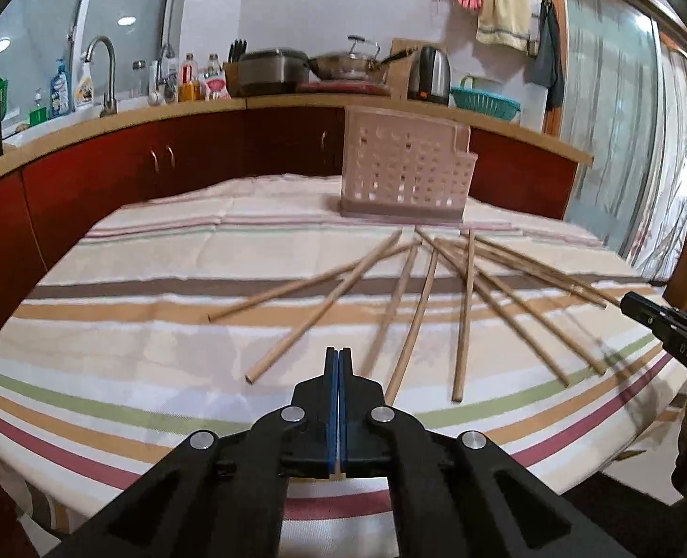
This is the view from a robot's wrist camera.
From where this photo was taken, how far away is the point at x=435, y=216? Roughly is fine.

Estimated at 0.39 m.

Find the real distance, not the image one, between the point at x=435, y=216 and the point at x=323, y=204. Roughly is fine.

Estimated: 0.16 m.

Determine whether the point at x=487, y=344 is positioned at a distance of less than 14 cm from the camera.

Nope

